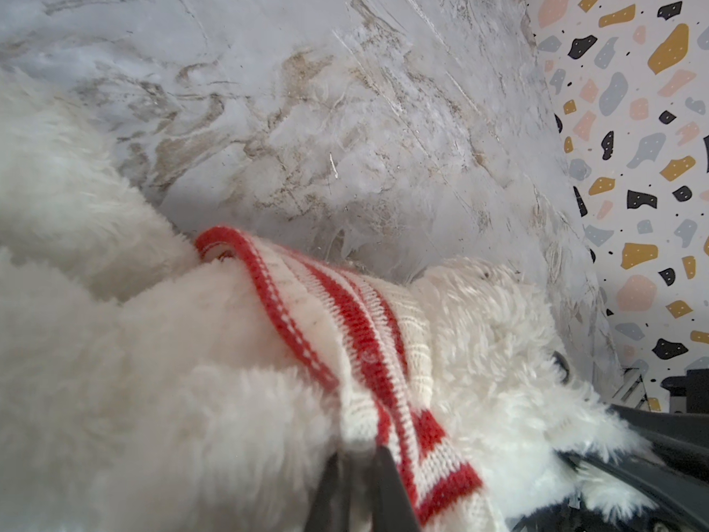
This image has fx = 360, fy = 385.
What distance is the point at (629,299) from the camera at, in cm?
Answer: 61 cm
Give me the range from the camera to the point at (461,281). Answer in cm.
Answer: 15 cm
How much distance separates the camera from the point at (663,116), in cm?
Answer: 56 cm
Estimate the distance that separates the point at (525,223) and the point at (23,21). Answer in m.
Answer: 0.47 m
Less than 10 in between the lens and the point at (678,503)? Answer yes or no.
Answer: yes
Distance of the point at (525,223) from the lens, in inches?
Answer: 18 in
